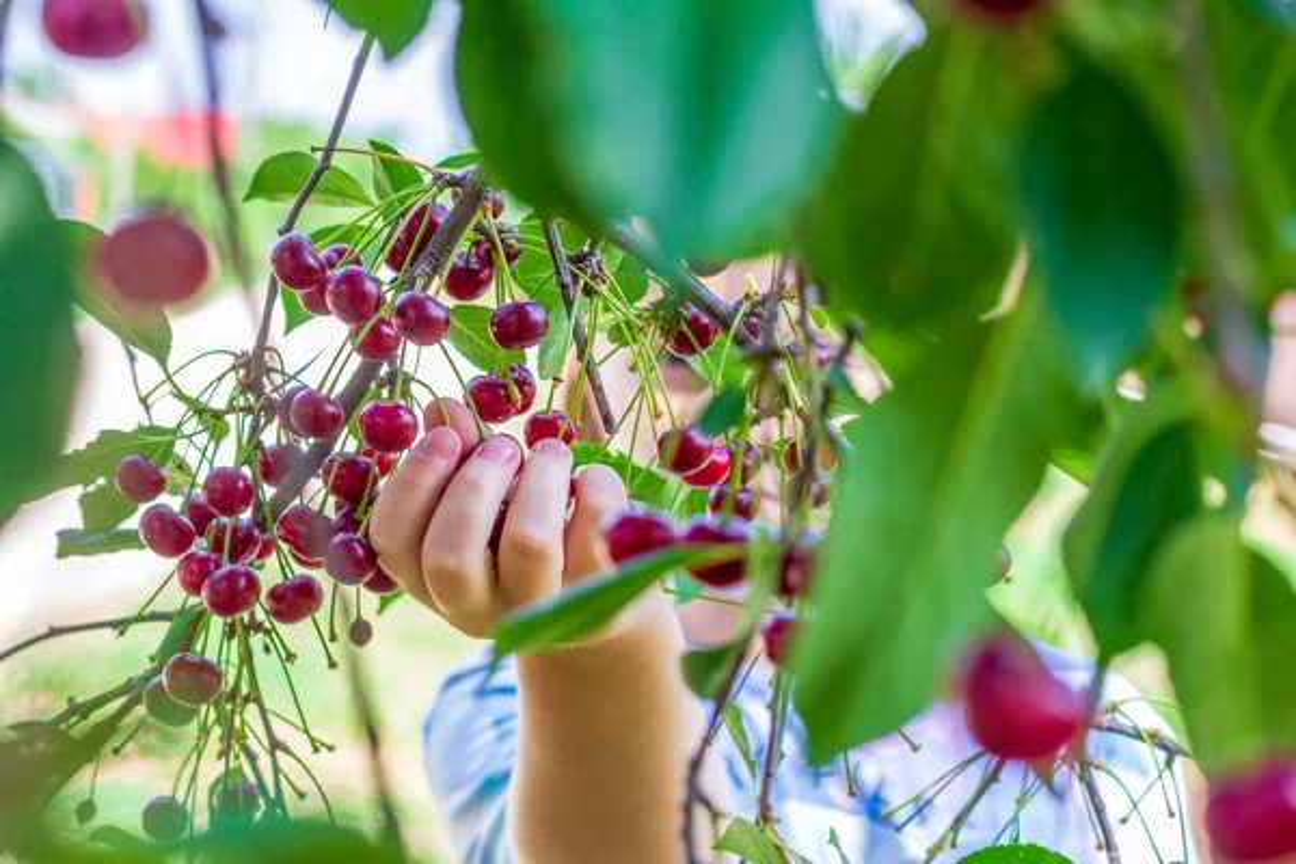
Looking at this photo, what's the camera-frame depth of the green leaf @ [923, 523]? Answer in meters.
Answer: 0.317 m.
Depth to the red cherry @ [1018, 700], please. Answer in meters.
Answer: Roughly 0.327 m from the viewpoint.
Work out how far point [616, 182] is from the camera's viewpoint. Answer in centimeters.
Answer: Roughly 25.7 cm.
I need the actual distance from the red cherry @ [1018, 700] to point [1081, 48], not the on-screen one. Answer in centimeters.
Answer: I get 10.4 cm.
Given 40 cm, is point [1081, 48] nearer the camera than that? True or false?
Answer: true
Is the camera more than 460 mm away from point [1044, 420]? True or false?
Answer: false
